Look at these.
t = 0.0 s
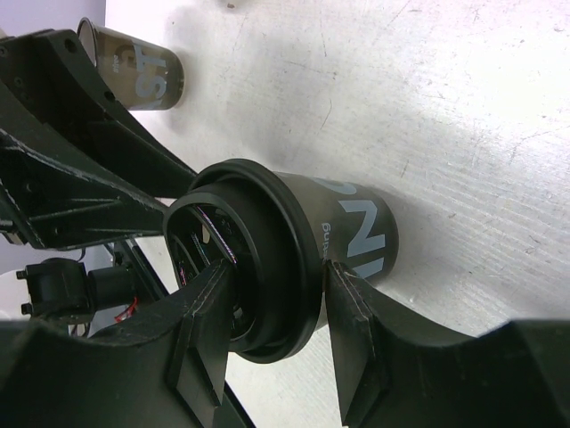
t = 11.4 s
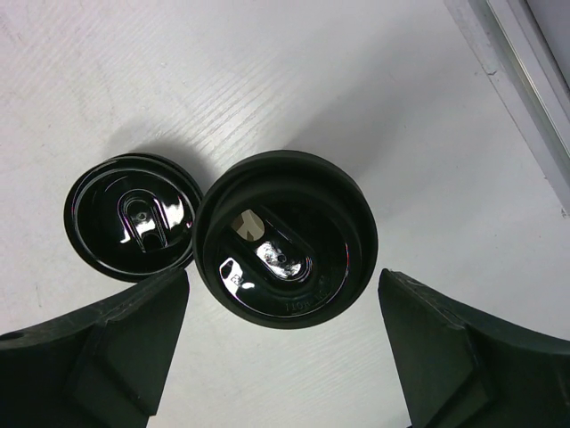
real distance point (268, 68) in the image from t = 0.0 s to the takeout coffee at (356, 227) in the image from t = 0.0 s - 17.1 cm
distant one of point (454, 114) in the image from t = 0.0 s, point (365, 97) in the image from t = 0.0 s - point (365, 97) in the image from t = 0.0 s
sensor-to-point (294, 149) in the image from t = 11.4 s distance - 24.5 cm
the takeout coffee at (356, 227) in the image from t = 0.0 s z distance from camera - 16.4 cm
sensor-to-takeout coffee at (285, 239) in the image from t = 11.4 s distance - 15.8 cm
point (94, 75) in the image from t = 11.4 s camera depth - 23.8 cm
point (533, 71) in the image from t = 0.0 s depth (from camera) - 14.6 cm
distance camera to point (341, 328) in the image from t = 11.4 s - 29.0 cm
